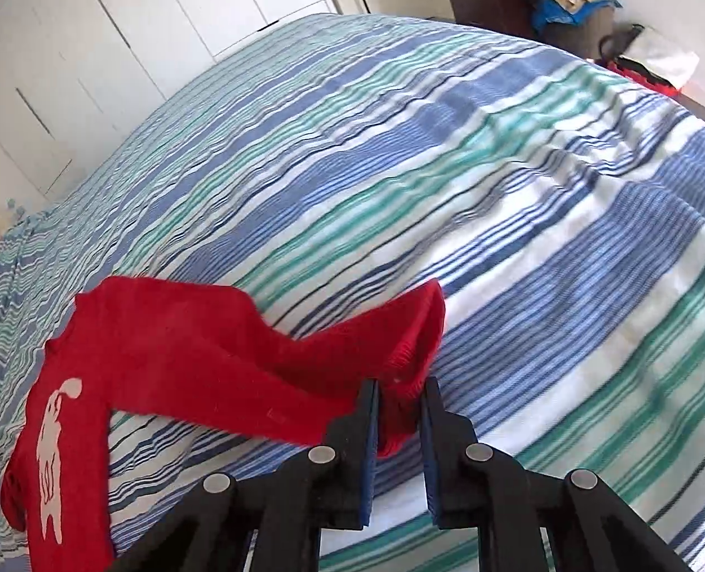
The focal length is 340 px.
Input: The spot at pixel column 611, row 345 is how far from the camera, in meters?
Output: Depth: 0.109 meters.
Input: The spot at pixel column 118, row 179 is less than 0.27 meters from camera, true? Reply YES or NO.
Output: NO
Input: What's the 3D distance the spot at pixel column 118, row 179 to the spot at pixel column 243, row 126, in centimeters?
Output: approx 48.1 centimeters
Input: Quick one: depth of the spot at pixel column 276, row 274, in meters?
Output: The depth is 0.215 meters.
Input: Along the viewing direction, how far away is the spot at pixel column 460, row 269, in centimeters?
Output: Roughly 16.0 centimeters.
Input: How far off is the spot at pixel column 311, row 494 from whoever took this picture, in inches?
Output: Approximately 2.5 inches.
